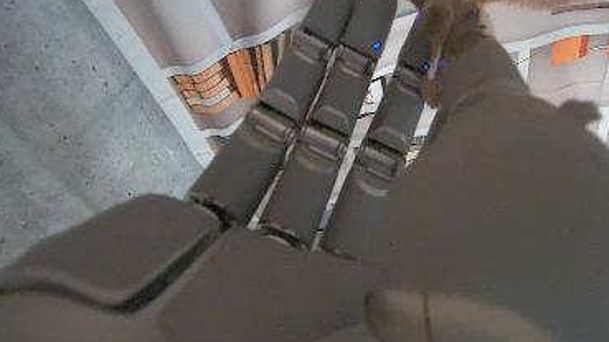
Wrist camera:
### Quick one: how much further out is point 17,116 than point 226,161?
~527 mm

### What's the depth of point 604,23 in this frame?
~525 mm

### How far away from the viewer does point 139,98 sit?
~876 mm

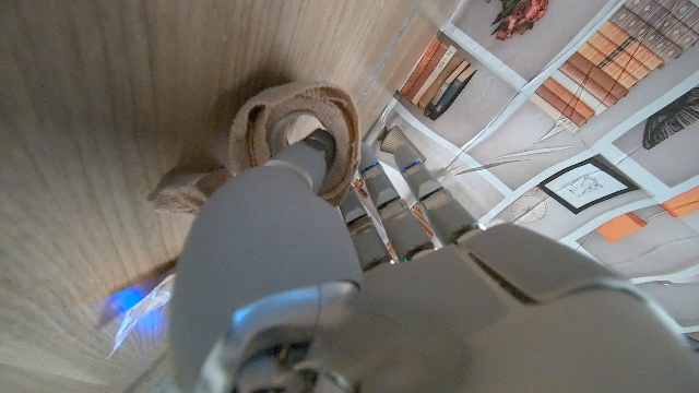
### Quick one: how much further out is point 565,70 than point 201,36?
~339 mm

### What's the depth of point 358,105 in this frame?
~362 mm

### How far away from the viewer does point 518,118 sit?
~487 mm

